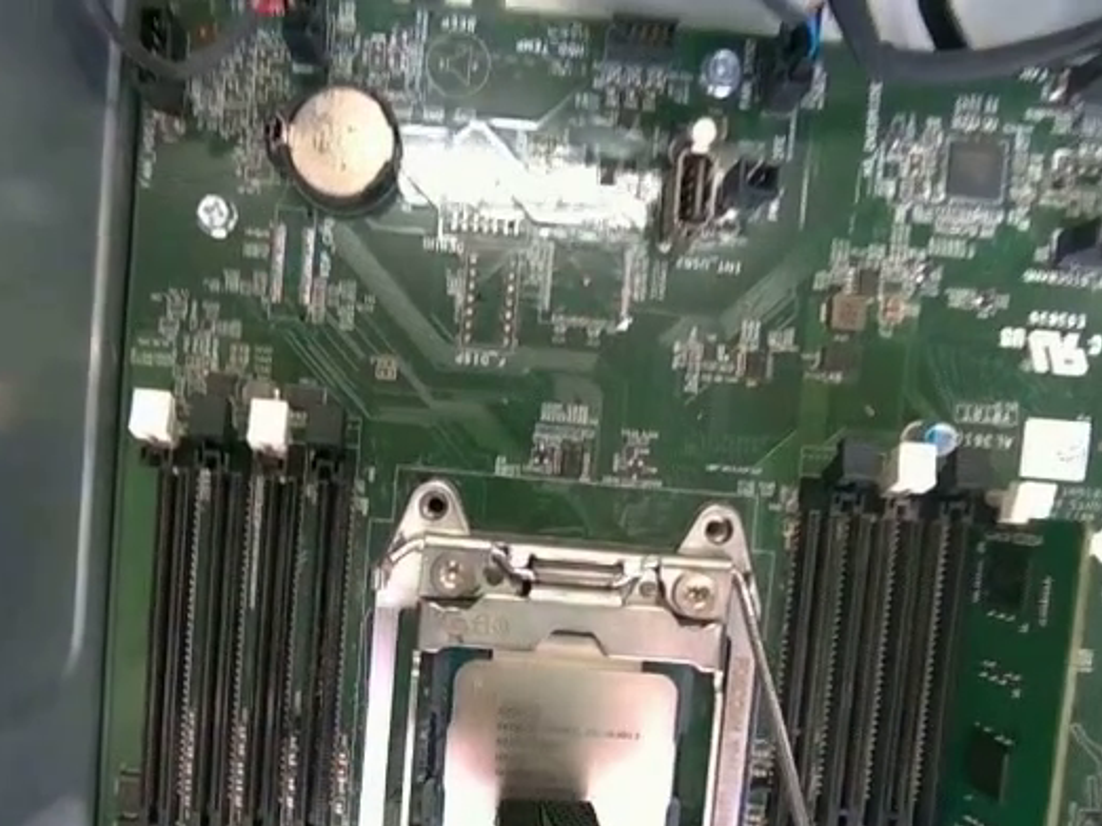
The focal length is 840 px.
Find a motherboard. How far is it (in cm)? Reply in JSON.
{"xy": [517, 359], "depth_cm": 16.5}
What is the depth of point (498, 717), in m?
0.161
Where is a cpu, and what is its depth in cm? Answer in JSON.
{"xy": [559, 723], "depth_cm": 16.1}
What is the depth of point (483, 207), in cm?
16.4
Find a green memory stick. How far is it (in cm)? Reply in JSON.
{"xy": [1006, 761], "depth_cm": 14.7}
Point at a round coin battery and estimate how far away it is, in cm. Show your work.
Position in the image: (338, 144)
Opposite edges: (295, 99), (390, 194)
Apparent size = sqrt((390 - 295)^2 + (194 - 99)^2) = 134 px
Real size: about 2.4 cm
Depth = focal length * real size / apparent size = 840 * 2.4 / 134 = 15.0 cm
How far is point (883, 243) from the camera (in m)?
0.165
